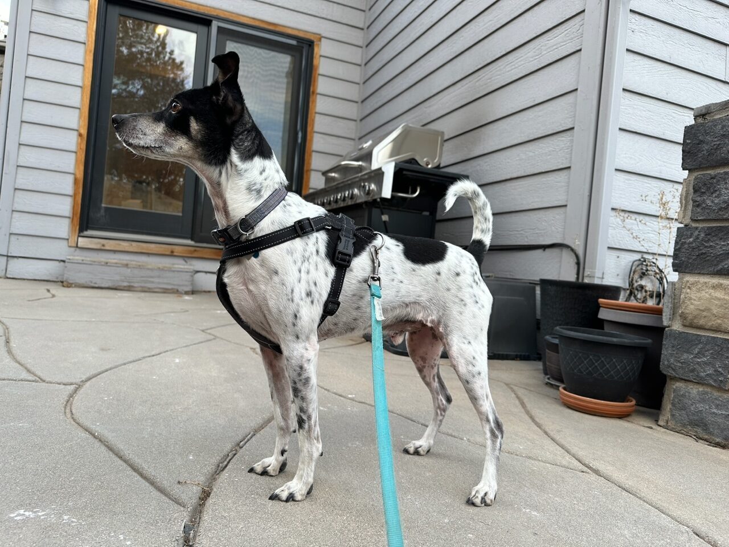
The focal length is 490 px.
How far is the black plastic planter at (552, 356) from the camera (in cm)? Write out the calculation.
Opposite edges: (550, 334), (556, 381)
Physical span: about 30.9 cm
Span in pixels = sqrt((556 - 550)^2 + (381 - 334)^2) = 47 px
Depth = focal length * physical span / span in pixels = 490 * 30.9 / 47 = 322.1 cm
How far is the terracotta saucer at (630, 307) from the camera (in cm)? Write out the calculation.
Opposite edges: (598, 303), (662, 311)
Physical span: about 38.1 cm
Span in pixels = sqrt((662 - 598)^2 + (311 - 303)^2) = 64 px
Depth = focal length * physical span / span in pixels = 490 * 38.1 / 64 = 291.7 cm
